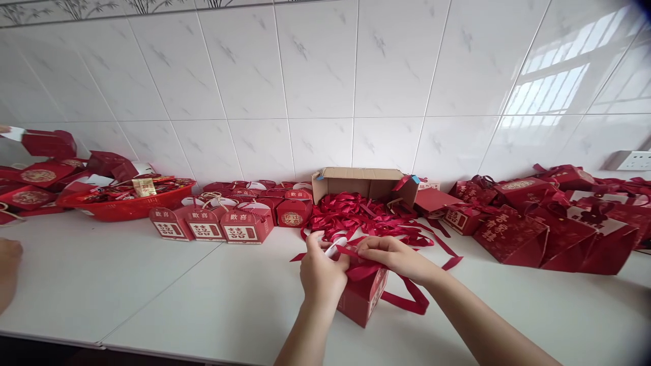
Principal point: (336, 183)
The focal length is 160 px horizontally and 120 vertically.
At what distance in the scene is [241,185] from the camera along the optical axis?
698 mm

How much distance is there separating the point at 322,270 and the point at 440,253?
0.348 m

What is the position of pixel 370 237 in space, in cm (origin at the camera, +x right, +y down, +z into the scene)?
(6.0, 12.6, 28.2)

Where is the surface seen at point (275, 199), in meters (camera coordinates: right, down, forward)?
(-0.218, 0.078, 0.584)

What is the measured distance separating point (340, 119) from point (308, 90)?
16.9 centimetres

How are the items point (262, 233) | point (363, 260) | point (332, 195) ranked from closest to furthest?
1. point (363, 260)
2. point (262, 233)
3. point (332, 195)

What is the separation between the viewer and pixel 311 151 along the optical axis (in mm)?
682

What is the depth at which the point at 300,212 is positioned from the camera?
498 millimetres

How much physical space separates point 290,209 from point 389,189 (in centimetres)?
44.4

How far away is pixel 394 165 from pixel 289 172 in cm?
46.4

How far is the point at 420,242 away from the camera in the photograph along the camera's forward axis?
1.396 ft

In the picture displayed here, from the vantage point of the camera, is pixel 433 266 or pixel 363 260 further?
pixel 363 260

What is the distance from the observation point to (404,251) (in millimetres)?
228

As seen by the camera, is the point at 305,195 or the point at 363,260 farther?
the point at 305,195

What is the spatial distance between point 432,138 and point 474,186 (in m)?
0.291

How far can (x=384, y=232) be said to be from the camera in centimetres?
48.7

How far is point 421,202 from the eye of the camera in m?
0.572

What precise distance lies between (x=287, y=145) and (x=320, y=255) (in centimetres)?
59.0

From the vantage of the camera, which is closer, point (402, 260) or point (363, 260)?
point (402, 260)

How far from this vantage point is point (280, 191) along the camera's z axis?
608 mm

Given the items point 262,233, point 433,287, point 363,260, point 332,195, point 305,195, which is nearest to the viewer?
point 433,287

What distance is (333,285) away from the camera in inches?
8.53

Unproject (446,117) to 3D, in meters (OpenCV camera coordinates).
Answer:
(0.393, -0.310, 0.572)
